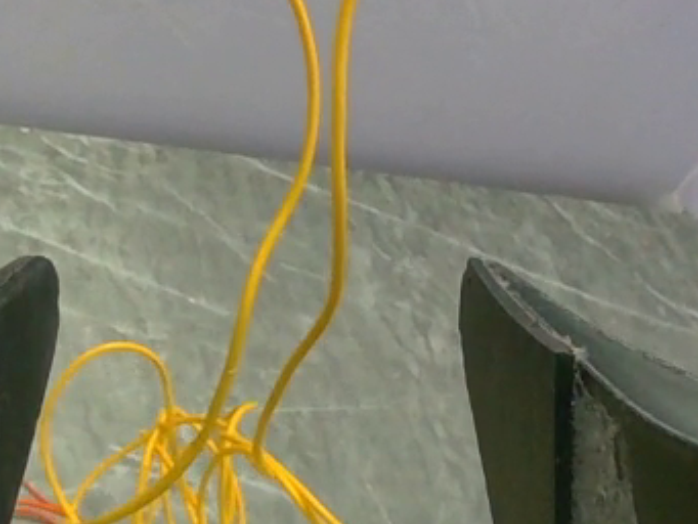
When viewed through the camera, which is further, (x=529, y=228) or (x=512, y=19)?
(x=529, y=228)

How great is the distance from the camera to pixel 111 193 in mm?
509

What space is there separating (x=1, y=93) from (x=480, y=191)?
328 millimetres

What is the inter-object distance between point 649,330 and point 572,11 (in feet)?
0.697

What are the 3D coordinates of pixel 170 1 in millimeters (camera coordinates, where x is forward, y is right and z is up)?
(502, -104, 153)

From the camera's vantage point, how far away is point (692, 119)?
2.215 feet

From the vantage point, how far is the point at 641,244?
0.658 metres

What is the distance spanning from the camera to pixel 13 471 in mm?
126

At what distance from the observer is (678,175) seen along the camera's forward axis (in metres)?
0.720

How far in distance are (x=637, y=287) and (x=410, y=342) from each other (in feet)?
0.642

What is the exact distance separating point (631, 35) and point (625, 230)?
0.470 ft

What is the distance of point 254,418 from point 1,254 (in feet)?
0.513

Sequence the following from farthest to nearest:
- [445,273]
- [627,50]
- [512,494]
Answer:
1. [627,50]
2. [445,273]
3. [512,494]

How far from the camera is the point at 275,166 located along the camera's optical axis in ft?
1.888

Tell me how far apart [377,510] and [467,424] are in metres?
0.080

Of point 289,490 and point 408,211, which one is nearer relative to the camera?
point 289,490

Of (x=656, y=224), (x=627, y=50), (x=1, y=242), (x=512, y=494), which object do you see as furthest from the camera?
(x=656, y=224)

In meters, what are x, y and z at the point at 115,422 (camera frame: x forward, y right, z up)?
(0.413, -0.109, -0.074)

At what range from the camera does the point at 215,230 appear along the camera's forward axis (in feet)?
1.698

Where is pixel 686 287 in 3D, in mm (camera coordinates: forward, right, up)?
(639, 234, -16)

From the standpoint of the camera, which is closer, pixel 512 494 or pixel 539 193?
pixel 512 494

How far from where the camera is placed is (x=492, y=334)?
12.7cm

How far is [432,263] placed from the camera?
0.564 metres
